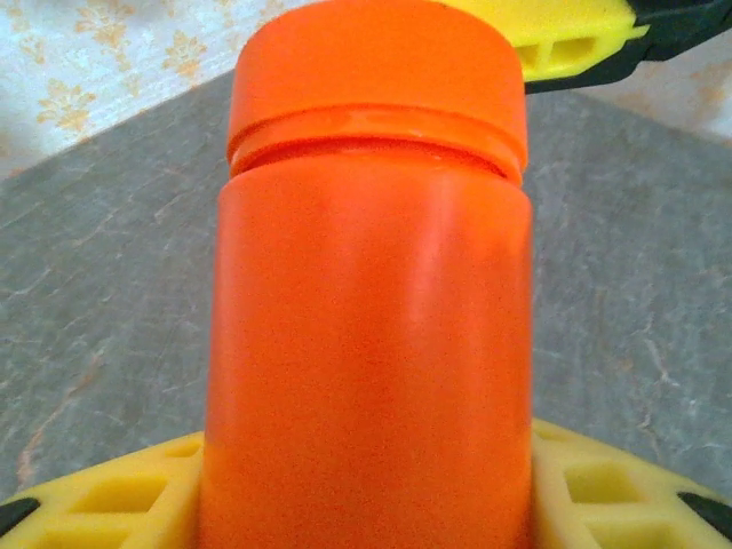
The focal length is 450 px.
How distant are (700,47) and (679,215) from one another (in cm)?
23.2

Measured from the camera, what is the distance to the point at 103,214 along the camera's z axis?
403mm

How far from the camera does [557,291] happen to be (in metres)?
0.36

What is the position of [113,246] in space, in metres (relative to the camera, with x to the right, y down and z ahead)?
(-0.209, -0.025, 0.380)

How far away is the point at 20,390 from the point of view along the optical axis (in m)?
0.30

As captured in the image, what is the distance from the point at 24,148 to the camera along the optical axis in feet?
1.43

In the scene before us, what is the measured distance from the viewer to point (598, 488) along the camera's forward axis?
0.07 metres

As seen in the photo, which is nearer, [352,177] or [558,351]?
[352,177]

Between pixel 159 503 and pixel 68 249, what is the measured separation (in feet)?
1.27

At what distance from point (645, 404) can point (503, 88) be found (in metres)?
0.32

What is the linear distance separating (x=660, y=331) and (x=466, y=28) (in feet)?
1.18

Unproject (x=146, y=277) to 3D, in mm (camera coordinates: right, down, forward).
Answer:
(-172, 1, 360)

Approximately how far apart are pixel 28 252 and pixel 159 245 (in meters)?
0.11

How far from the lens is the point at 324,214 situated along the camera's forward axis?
2.22 inches

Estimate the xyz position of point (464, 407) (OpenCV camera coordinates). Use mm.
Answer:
(14, 17, 59)

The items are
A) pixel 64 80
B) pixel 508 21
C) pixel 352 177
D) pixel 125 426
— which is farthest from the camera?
pixel 64 80

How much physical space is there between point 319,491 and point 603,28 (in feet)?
0.36

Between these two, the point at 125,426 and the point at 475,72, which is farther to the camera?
the point at 125,426

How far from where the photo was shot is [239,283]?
62 mm

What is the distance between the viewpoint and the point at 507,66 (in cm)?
6.5

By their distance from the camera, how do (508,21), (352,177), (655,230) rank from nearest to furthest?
(352,177) → (508,21) → (655,230)

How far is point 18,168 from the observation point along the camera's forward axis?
1.440 feet

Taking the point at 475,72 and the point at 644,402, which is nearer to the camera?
the point at 475,72
